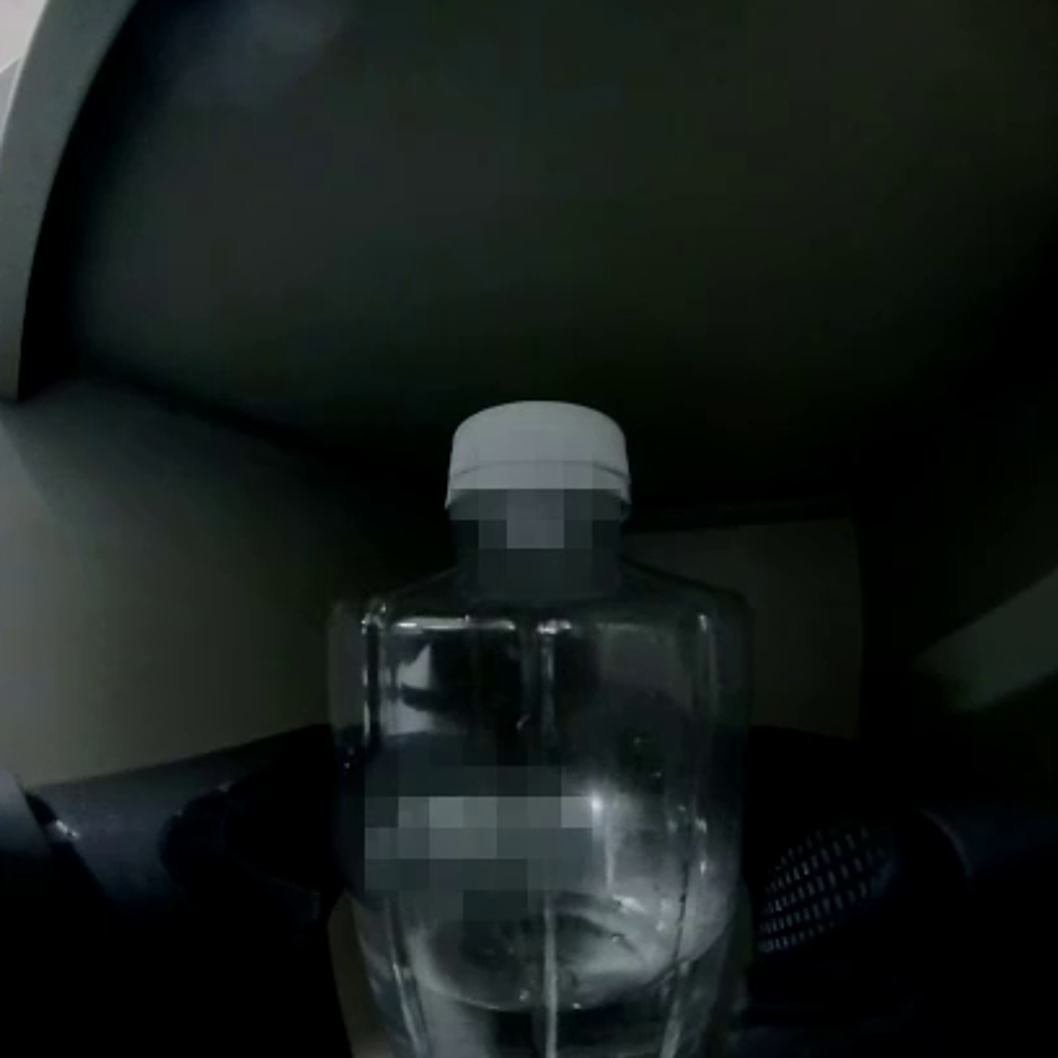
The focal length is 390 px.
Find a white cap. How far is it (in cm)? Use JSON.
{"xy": [526, 443], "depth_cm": 7.3}
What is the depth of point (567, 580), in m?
0.07
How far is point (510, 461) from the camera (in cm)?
7.4
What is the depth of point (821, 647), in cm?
24.2
